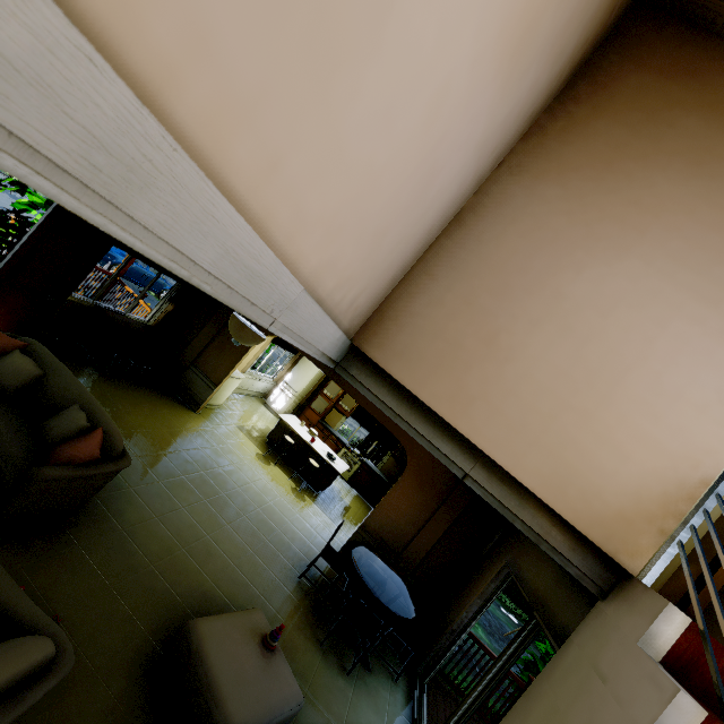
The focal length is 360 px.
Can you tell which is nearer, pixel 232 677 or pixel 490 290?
pixel 490 290

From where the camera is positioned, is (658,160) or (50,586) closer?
(658,160)

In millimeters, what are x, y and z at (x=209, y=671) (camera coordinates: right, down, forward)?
(-1176, 2392, 2799)

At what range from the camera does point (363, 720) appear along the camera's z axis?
156 inches

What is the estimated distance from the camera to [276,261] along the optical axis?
42.5 inches

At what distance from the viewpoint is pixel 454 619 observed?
552cm

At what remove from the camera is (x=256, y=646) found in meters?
3.28

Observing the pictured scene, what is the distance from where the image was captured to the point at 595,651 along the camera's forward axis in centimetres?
167

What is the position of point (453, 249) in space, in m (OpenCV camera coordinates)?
(0.55, -0.68, 2.20)

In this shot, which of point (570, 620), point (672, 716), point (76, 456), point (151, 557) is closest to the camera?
point (672, 716)

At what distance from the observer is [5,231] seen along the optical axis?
608 centimetres

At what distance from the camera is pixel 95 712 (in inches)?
96.0

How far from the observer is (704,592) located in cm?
251

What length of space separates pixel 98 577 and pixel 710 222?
518 cm

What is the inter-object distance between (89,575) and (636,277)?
4707 millimetres

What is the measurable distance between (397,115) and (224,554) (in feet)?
16.7

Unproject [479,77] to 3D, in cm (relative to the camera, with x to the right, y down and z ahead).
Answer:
(43, -105, 134)

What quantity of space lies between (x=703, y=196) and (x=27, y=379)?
559cm

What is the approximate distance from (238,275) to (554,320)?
5.80 feet

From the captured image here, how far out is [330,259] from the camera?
4.48 feet

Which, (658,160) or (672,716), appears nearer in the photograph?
(672,716)

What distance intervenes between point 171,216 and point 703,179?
9.00 ft

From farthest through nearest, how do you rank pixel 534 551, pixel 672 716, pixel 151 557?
1. pixel 534 551
2. pixel 151 557
3. pixel 672 716
